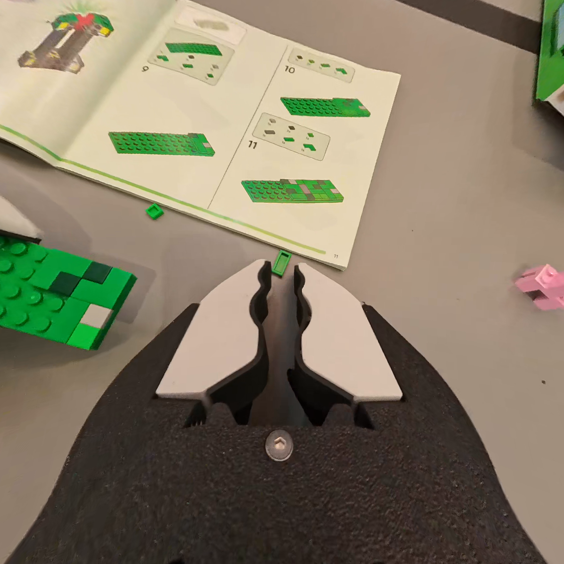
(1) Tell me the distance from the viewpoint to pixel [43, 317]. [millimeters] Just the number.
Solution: 90
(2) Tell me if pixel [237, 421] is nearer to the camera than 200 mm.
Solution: Yes
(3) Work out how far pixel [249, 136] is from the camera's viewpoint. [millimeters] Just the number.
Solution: 171
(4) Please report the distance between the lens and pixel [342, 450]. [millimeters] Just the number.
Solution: 49
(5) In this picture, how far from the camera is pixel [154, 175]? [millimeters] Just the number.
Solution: 156
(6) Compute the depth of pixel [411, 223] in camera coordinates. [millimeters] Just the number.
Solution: 167
